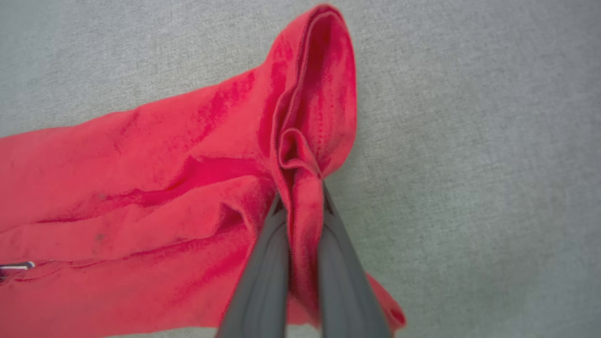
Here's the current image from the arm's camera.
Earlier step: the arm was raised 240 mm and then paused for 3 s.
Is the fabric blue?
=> No, it's red.
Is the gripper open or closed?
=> The gripper is closed on something, with its finger tips pinched together.
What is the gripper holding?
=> It is holding a folded piece of red fabric.
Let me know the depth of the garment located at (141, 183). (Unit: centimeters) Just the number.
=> 14.5
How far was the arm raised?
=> 240 mm
